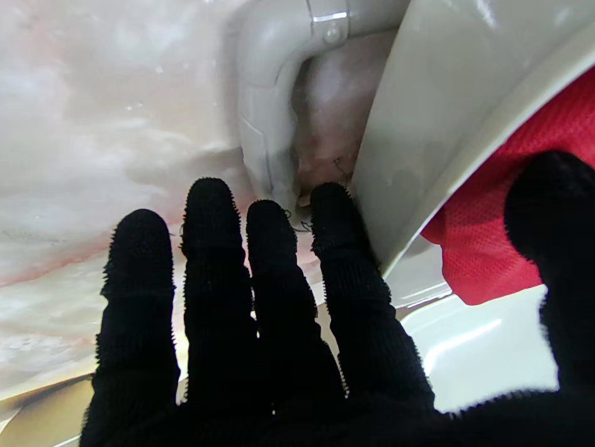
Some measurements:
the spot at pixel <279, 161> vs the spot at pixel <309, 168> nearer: the spot at pixel <279, 161>
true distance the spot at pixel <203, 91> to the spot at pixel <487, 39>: 86 mm
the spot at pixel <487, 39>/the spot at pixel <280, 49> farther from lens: the spot at pixel <280, 49>
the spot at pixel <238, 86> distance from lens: 118 mm
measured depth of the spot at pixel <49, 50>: 88 mm
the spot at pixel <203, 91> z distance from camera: 115 mm
